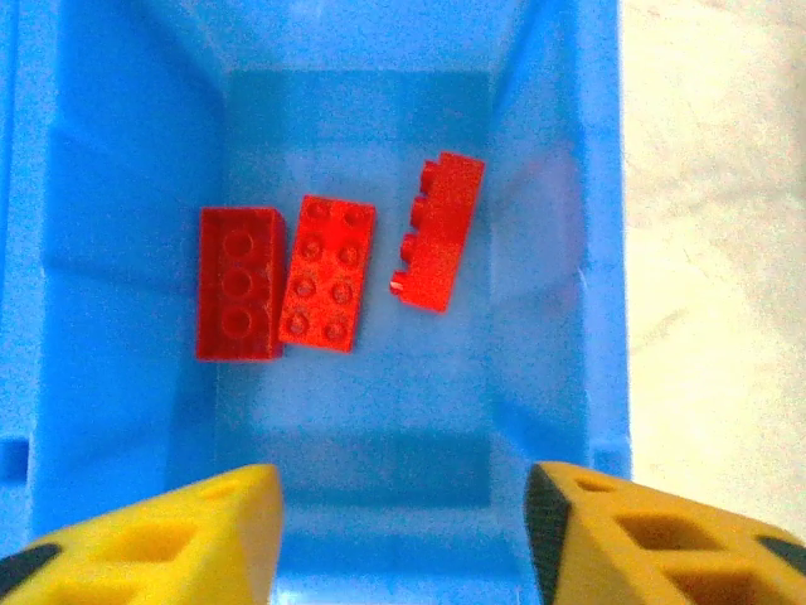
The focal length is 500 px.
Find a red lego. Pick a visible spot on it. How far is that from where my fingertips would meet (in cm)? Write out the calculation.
Where the fingertips would meet: at (405, 491), depth ~ 9.3 cm
Red lego: at (451, 182), depth ~ 20.9 cm
Ahead = object depth - fingertip depth = 20.9 - 9.3 = 11.6 cm
Right of the fingertips ~ 2.1 cm
Down from the fingertips ~ -8.7 cm
Distance = sqrt(ahead**2 + right**2 + down**2) = sqrt(11.6**2 + 2.1**2 + (-8.7)**2) = 14.7 cm
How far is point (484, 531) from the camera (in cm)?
21.9
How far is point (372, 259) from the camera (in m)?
0.230
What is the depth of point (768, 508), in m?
0.223
